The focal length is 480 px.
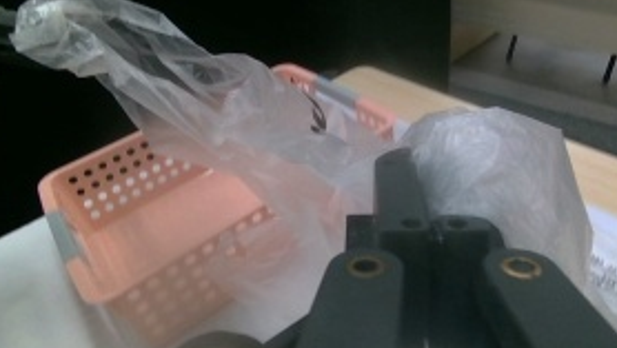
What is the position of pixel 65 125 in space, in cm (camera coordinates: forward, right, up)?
(109.6, -51.3, 10.6)

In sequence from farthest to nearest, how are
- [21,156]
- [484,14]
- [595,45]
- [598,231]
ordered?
[484,14] → [595,45] → [21,156] → [598,231]

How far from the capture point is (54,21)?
0.245m

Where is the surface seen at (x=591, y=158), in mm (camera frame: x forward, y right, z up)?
(488, 306, 16)

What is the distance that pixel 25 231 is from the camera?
23.50 inches

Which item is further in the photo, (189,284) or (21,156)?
(21,156)

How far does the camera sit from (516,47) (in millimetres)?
2010

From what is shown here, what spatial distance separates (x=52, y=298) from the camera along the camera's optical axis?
0.497 m

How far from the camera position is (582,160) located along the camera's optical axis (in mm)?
487

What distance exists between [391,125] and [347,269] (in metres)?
0.388

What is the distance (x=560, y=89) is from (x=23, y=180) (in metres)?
1.685

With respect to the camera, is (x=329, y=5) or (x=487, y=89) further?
(x=487, y=89)

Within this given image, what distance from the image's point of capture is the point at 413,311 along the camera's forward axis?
0.080 metres

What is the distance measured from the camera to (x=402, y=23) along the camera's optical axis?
1428mm

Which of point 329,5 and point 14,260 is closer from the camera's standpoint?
point 14,260

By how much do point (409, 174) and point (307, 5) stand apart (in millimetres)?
1352

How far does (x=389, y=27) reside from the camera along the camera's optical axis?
1.431 m

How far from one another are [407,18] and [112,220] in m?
1.131

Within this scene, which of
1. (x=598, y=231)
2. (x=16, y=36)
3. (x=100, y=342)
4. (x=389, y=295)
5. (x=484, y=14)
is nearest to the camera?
(x=389, y=295)

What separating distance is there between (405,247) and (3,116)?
1.132m

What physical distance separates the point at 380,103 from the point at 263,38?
732 millimetres

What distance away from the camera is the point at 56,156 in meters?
1.114

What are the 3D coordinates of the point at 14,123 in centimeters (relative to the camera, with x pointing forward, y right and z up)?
(103.8, -58.2, 10.3)
